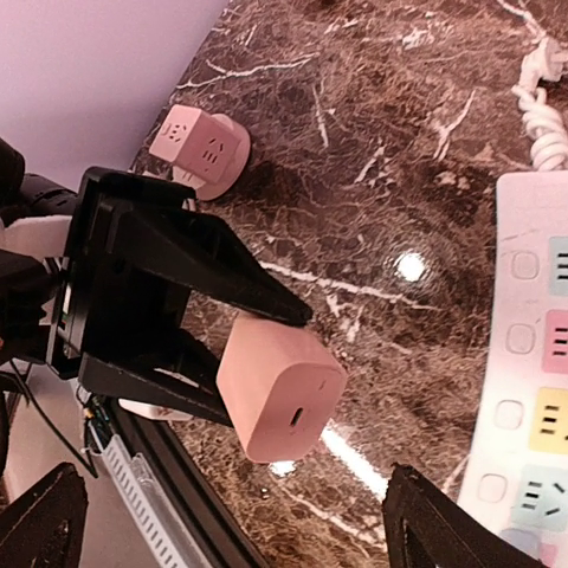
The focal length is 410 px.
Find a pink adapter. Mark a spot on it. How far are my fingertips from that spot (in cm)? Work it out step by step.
Where the fingertips would meet: pixel (236, 491), depth ≈ 9.4 cm
Pink adapter: pixel (282, 383), depth ≈ 11.9 cm
Ahead = object depth − fingertip depth = 11.9 − 9.4 = 2.5 cm
Right of the fingertips ≈ 1.4 cm
Down from the fingertips ≈ -2.2 cm
Total distance = √(ahead² + right² + down²) = √(2.5² + 1.4² + (-2.2)²) = 3.6 cm
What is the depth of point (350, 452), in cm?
26.7
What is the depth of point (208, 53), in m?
0.562
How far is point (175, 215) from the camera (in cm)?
17.1
